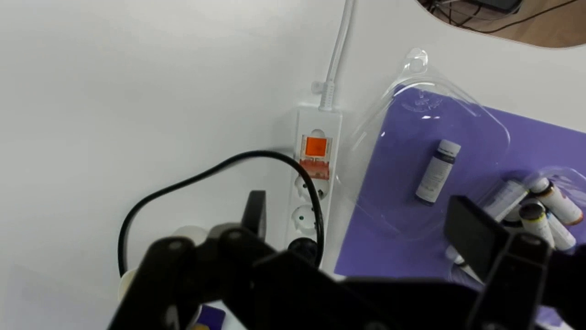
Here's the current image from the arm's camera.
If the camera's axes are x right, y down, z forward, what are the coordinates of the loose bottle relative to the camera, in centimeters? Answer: [16.2, 0.6, 38.5]
